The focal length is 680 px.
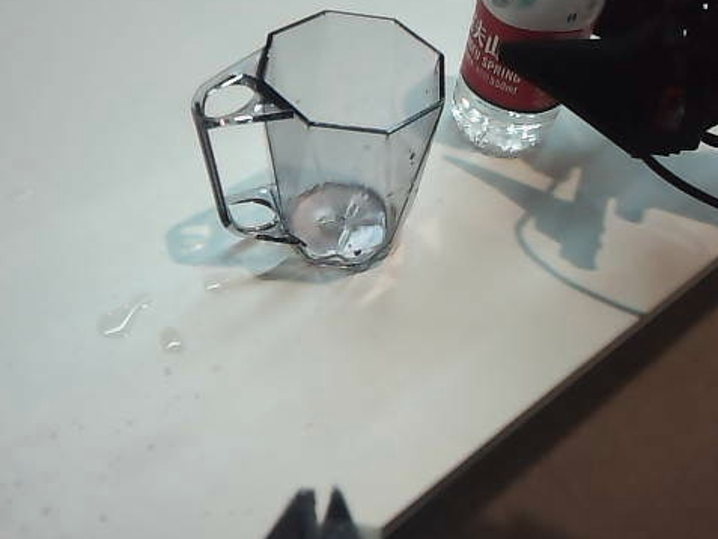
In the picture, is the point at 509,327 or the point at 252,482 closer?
the point at 252,482

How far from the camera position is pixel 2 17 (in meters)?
0.443

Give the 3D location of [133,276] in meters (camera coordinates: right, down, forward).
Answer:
(-0.109, 0.003, 0.337)

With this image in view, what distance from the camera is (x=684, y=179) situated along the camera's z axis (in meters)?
0.409

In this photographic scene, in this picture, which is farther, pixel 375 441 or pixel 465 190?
pixel 465 190

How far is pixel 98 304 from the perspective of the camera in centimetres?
32.7

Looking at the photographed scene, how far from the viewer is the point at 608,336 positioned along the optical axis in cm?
33.9

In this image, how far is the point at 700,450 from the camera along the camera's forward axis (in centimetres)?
95.7

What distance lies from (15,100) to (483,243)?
280mm

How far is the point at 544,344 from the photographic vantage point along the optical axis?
334 millimetres

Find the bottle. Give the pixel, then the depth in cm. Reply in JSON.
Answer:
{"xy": [538, 2], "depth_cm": 31.8}

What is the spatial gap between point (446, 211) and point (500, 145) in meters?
0.059

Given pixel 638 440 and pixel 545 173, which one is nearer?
pixel 545 173

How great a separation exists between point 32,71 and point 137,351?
20.9cm

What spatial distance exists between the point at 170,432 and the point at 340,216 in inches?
4.65

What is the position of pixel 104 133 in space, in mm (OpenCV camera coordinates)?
(-143, -77, 391)

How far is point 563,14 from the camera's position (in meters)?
0.324

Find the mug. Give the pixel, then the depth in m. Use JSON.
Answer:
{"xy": [336, 130], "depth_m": 0.261}

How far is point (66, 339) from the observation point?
1.035 feet
